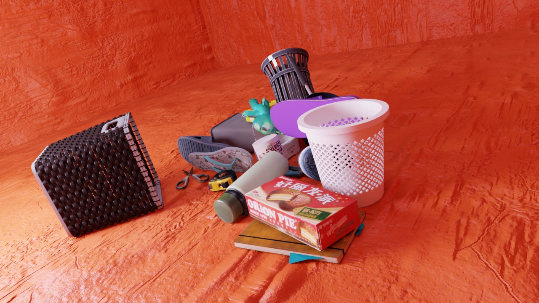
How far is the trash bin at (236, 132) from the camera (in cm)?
138.0
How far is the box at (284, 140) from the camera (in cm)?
121.7
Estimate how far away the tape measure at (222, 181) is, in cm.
109.5
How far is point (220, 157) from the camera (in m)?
1.15
